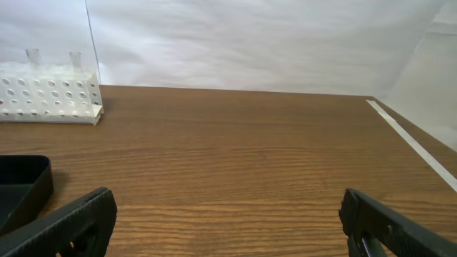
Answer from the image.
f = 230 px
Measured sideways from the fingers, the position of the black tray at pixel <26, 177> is 26.4 centimeters left.
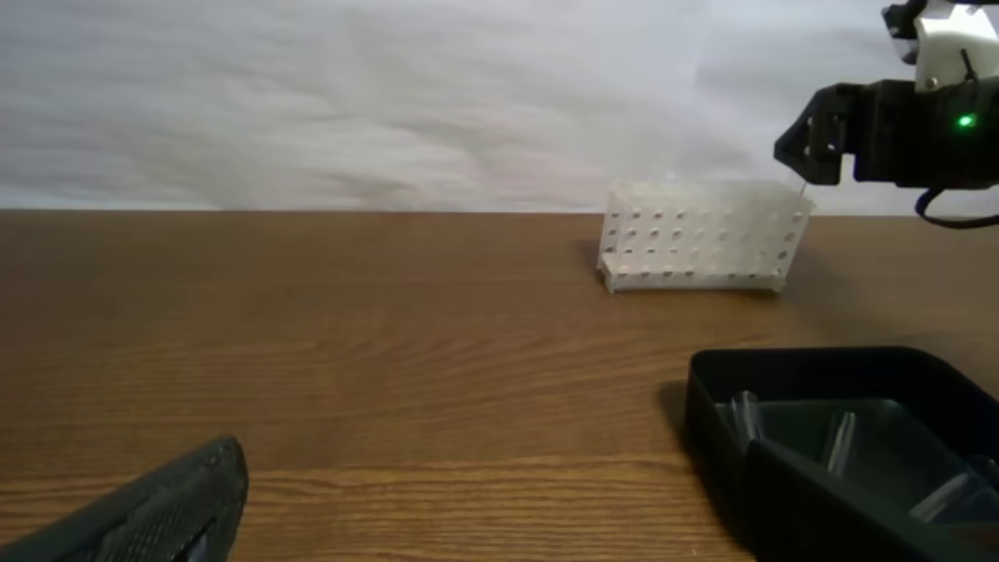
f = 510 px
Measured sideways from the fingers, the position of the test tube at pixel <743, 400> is 16.3 centimeters right.
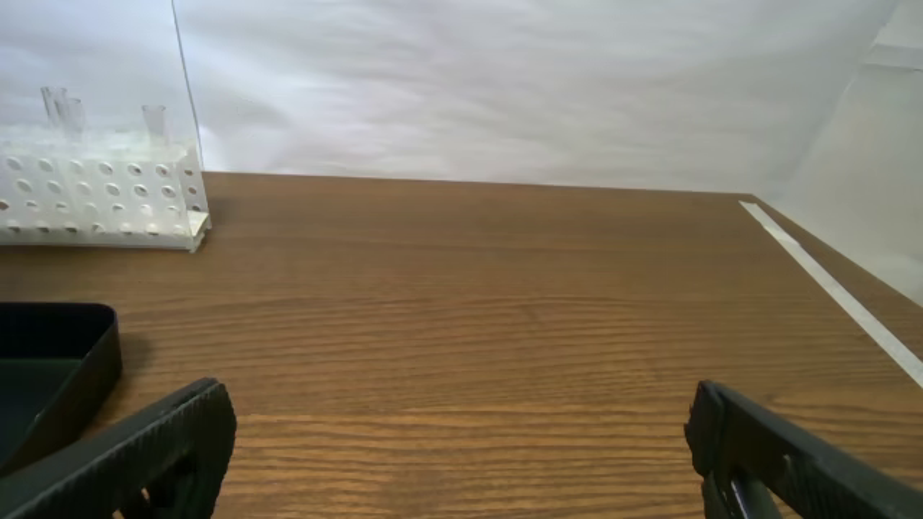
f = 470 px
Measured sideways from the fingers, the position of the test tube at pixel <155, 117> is 26.4 centimeters left.
